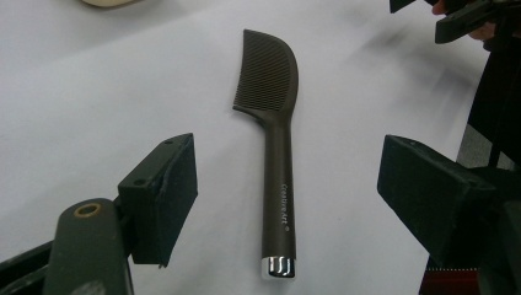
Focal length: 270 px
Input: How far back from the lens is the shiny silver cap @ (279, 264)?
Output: Depth: 13.5 cm.
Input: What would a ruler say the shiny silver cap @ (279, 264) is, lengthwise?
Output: Approximately 1.6 cm.
